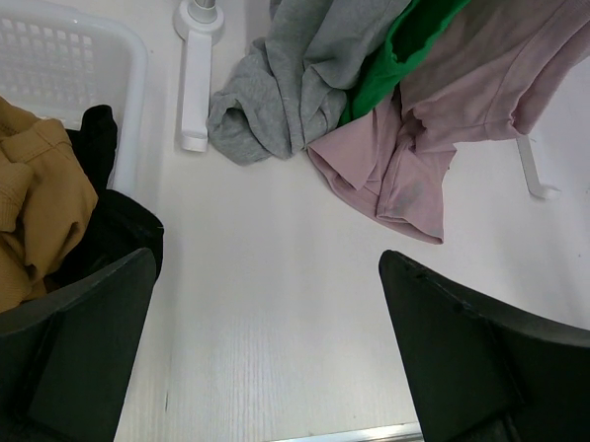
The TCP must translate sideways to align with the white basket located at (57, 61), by 8 inches to the left.
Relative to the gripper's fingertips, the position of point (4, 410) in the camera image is lower.
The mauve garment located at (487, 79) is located 12 inches from the end effector's fingertips.
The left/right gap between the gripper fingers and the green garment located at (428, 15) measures 5 inches to the right.
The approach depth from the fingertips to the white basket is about 10 inches.
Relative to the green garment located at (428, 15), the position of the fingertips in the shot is lower.
